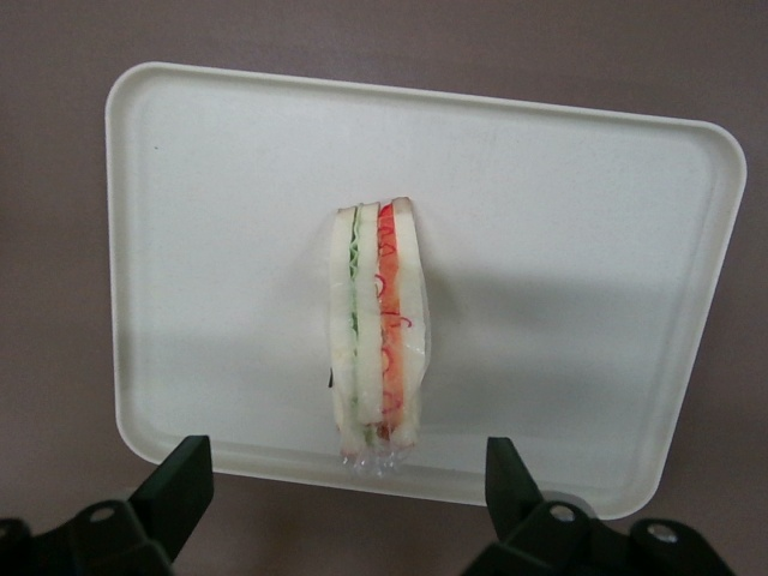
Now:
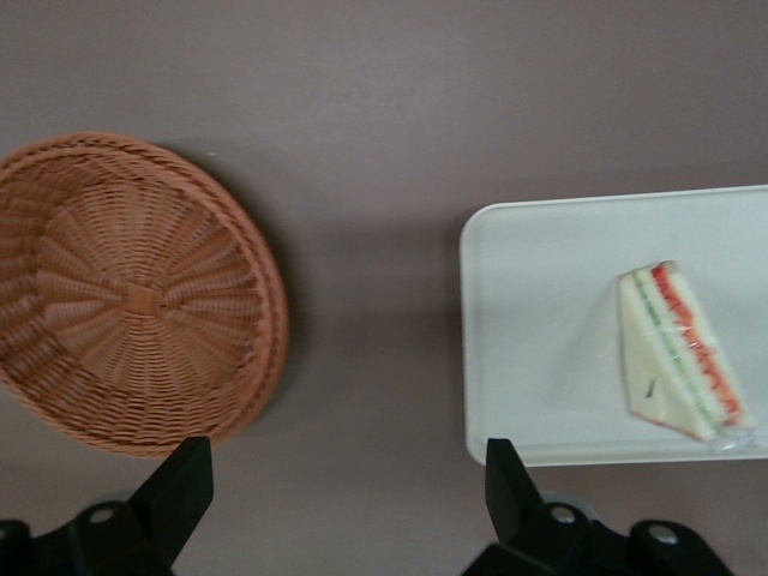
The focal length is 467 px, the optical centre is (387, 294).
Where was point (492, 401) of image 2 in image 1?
[163, 368]
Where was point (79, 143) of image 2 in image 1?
out of view
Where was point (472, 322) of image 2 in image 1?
[133, 244]
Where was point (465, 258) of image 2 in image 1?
[121, 144]
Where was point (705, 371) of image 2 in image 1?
[383, 348]
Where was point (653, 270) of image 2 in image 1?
[382, 208]
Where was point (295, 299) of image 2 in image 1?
out of view
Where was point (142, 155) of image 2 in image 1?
out of view
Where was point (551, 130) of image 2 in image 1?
out of view
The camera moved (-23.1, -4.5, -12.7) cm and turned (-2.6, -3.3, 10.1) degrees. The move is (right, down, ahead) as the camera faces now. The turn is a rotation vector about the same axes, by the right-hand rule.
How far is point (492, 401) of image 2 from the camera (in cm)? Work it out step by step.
Match in image 1: (163, 368)
Lens distortion: small
Without the rotation = (163, 368) rotated by (2.6, 3.3, -10.1) degrees = (211, 379)
Disparity in x = 211 - 492 = -281 px
Pixels from centre = 211 - 387 = -176 px
Depth = (focal length * move right - pixels from centre * move ahead) / disparity = (467 * (-23.1) - (-176) * (-12.7)) / (-281) = (-10787.7 - 2235.2) / (-281) = -13022.9 / (-281) = 46.3 cm
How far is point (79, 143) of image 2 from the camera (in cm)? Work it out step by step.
Match in image 1: out of view, so can't triangulate
Estimated depth ~ 35.3 cm
